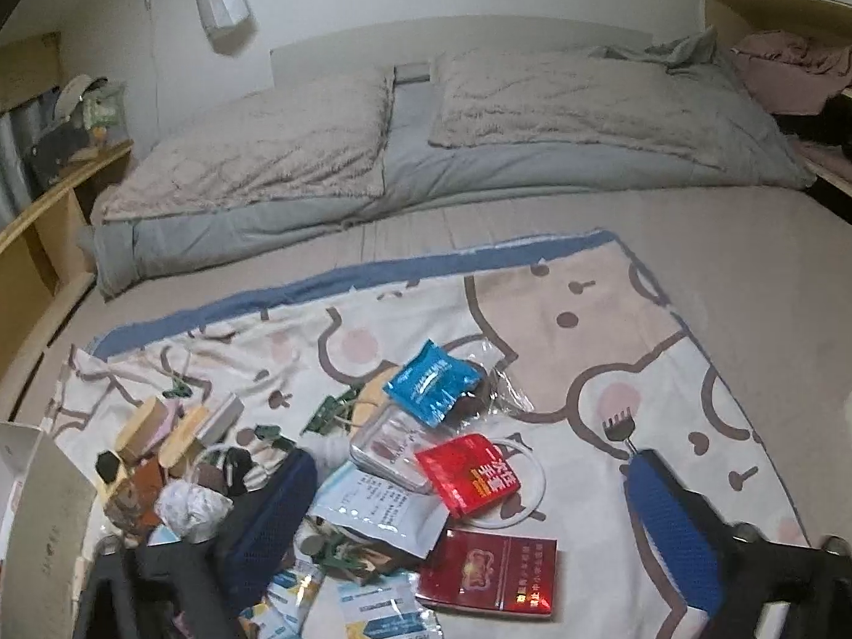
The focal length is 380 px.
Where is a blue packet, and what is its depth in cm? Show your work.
Position in the image: (431, 383)
Endpoints: (406, 410), (456, 358)
Size in pixels = √((456 - 406)² + (410 - 358)²) = 72 px
Real size ≈ 6.3 cm
Distance from the camera = focal length · real size / size in pixels = 380 · 6.3 / 72 = 33.2 cm
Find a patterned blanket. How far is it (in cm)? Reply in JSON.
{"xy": [588, 336], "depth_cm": 39.8}
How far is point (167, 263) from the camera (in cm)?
59.4
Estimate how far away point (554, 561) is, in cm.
21.8
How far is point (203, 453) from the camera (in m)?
0.305
